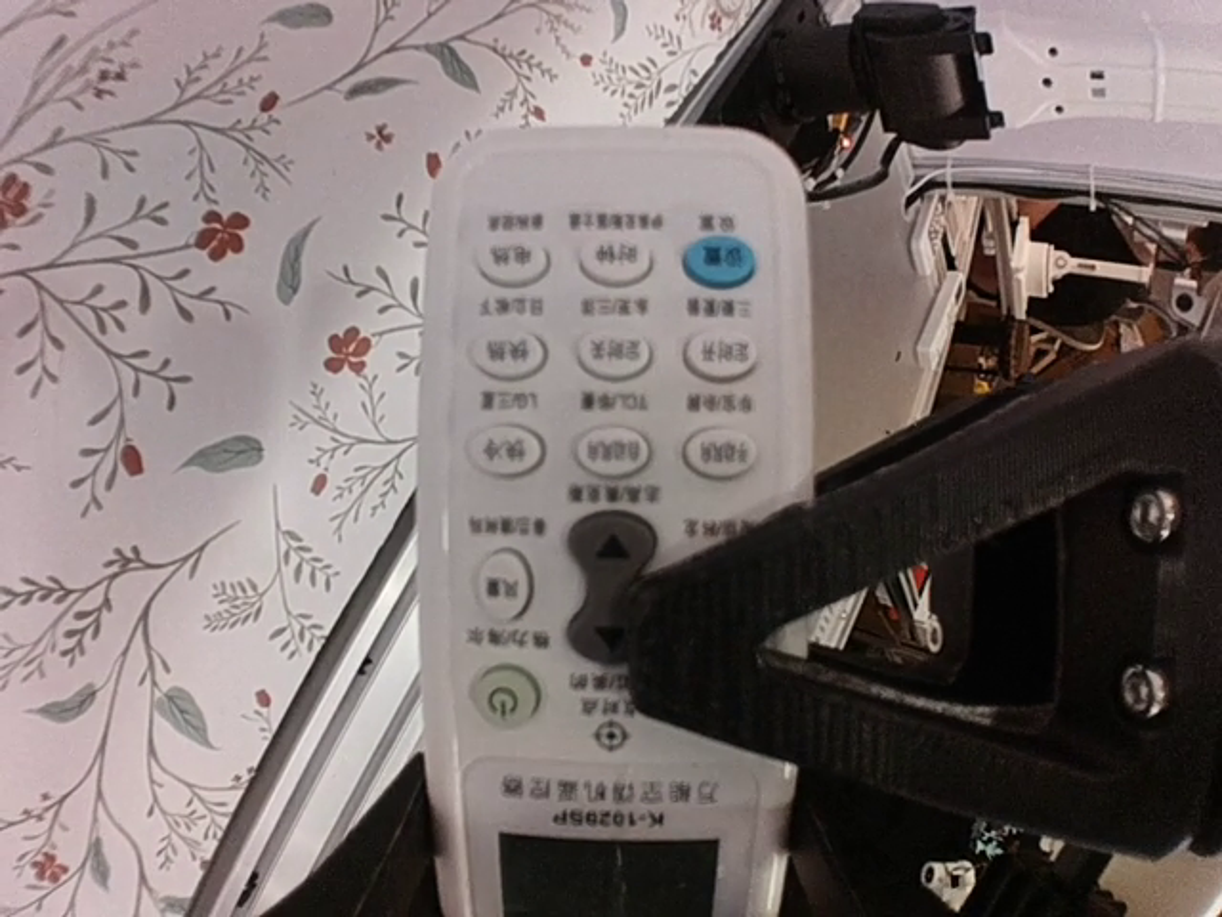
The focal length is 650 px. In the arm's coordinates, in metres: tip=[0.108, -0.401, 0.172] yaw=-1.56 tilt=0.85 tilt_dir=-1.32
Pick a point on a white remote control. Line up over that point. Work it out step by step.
White remote control: at (617, 390)
Where the gripper would land: (607, 786)
Error right in the picture ≈ -0.003 m
Error up in the picture ≈ 0.062 m
Picture right, in the arm's axes = (cos(yaw), sin(yaw)) = (cos(-1.56), sin(-1.56)) = (0.011, -1.000)
Picture up, in the arm's axes = (-sin(yaw), cos(yaw)) = (1.000, 0.011)
Move = error right · picture right + error up · picture up = -0.003 · (0.011, -1.000) + 0.062 · (1.000, 0.011) = (0.062, 0.004) m
New position = tip + move = (0.108, -0.401) + (0.062, 0.004) = (0.170, -0.397) m
Length of the move = √(0.062² + 0.004²) = 0.062 m
Already lined up (within 0.02 m)? 0.062 ≥ 0.02, so no
